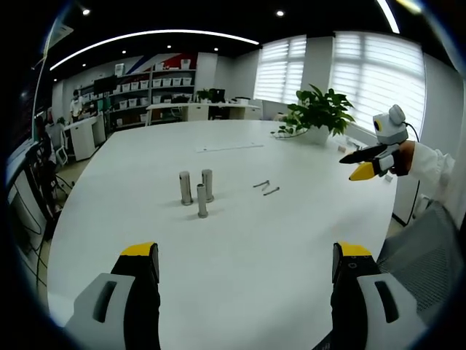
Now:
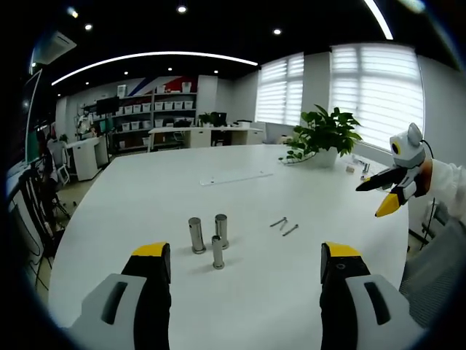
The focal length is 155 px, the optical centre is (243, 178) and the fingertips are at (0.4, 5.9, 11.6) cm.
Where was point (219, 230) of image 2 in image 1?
[205, 182]
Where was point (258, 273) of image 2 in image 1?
[238, 223]
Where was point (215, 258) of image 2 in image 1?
[200, 208]
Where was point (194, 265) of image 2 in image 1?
[181, 214]
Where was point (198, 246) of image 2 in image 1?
[186, 199]
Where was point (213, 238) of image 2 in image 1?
[198, 186]
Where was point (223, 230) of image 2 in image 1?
[208, 182]
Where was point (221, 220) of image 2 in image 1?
[207, 173]
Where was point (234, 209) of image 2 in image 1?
[223, 172]
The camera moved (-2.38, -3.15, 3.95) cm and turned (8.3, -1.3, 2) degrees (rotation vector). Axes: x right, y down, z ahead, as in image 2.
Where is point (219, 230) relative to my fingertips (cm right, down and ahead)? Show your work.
Same point in image 1: (205, 182)
Lens distortion: too large to triangulate
Depth ≈ 23.8 cm
Right of the camera ≈ -3.9 cm
Down from the camera ≈ 8.3 cm
From the fingertips = (right, down, depth) − fingertips = (-3.9, 8.3, 23.8) − (0.4, 5.9, 11.6) = (-4.3, 2.4, 12.2) cm
Between the fingers? no
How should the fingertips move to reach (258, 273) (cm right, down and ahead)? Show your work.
Same point in image 1: (238, 223)
Lens distortion: too large to triangulate
Depth ≈ 20.7 cm
Right of the camera ≈ 2.4 cm
Down from the camera ≈ 14.7 cm
From the fingertips = (right, down, depth) − fingertips = (2.4, 14.7, 20.7) − (0.4, 5.9, 11.6) = (2.0, 8.8, 9.1) cm
Between the fingers? no
